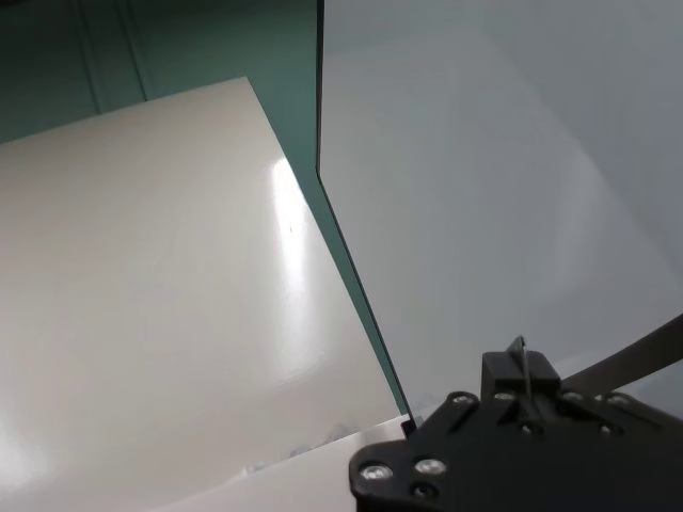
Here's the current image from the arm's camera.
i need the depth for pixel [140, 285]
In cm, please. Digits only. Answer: 155
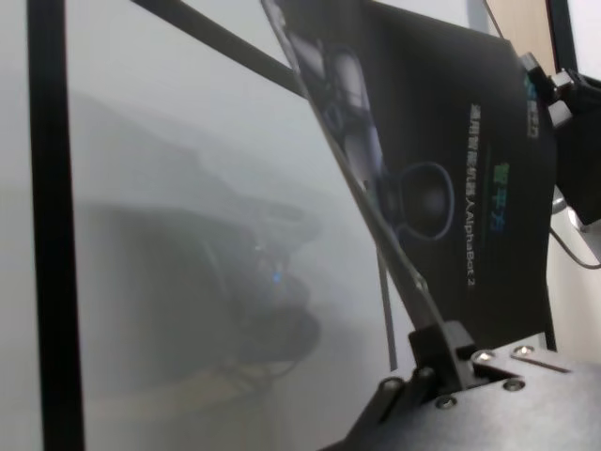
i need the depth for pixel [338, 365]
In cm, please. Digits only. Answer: 39
